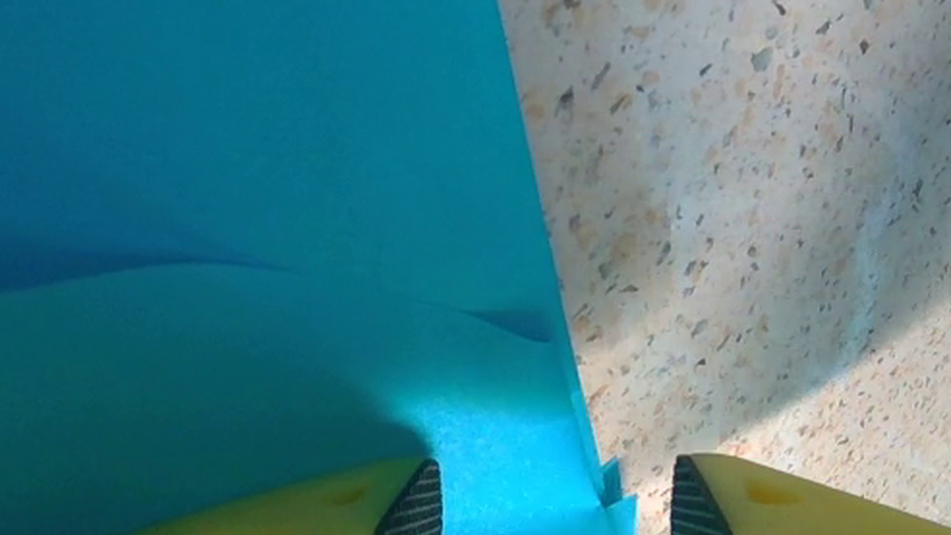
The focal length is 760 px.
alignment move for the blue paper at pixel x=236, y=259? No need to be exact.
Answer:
Left: 3 centimetres and up: 4 centimetres.
